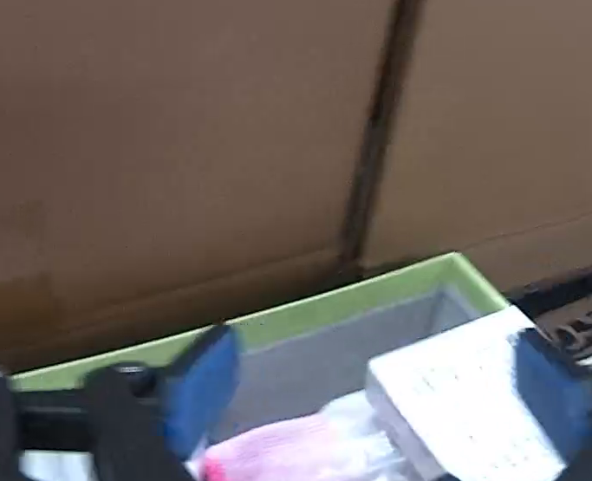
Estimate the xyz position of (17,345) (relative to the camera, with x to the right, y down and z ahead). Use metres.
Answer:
(-0.105, 0.040, 0.224)

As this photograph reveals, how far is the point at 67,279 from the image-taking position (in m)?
0.218

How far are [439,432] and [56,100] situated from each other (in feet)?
0.517

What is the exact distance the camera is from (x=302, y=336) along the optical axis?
0.241m

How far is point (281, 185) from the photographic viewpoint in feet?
0.795

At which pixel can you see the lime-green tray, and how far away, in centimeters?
(355, 303), 25.5 centimeters

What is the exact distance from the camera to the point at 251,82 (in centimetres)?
20.9

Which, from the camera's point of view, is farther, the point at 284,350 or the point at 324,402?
the point at 324,402

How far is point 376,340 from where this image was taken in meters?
0.265

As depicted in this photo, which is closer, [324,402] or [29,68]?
[29,68]

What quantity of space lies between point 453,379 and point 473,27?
0.135m

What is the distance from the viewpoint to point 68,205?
20.2cm

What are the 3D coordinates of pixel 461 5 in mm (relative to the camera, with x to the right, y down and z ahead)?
(62, -89, 228)

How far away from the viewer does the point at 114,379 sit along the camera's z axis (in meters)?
0.104

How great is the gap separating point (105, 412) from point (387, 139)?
18.4cm

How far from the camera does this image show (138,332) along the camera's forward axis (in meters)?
0.251

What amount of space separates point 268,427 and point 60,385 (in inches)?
3.09
